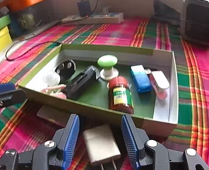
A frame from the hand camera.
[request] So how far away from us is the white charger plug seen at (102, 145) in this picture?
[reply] 133mm
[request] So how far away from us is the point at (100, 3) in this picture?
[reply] 522mm
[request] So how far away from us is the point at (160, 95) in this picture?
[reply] 184mm
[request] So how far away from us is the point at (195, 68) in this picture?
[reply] 234mm
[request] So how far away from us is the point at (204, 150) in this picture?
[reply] 120mm
